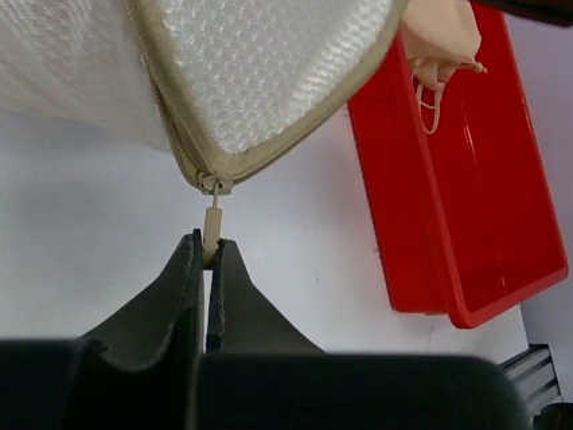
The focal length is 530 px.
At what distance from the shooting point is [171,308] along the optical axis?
3.62 inches

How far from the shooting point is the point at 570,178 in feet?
2.43

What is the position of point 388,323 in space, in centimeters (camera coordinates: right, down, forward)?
(9.5, 10.3, 52.0)

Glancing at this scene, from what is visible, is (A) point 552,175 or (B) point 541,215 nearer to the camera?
(B) point 541,215

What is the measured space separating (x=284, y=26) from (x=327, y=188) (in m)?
0.33

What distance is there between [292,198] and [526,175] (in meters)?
0.37

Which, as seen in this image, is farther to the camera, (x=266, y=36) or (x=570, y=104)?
(x=570, y=104)

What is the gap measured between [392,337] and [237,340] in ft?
1.52

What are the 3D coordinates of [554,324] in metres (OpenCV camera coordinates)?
(0.367, 0.150, 0.769)

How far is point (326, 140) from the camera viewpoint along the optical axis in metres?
0.50

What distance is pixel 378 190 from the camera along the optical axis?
0.52 m

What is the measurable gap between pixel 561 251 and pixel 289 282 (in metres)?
0.40

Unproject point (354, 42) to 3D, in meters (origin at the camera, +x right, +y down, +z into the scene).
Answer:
(0.024, -0.061, 0.186)

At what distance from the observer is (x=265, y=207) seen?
1.400ft

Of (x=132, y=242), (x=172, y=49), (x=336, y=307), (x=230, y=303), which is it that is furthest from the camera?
(x=336, y=307)

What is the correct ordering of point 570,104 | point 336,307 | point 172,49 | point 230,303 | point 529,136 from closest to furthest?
1. point 230,303
2. point 172,49
3. point 336,307
4. point 529,136
5. point 570,104

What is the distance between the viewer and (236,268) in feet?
0.39

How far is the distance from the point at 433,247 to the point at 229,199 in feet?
0.62

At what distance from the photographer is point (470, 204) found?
2.265 ft

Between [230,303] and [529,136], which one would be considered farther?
[529,136]

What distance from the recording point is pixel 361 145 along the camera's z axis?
0.53 meters

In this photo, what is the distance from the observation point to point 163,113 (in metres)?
0.14

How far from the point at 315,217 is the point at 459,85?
359 mm
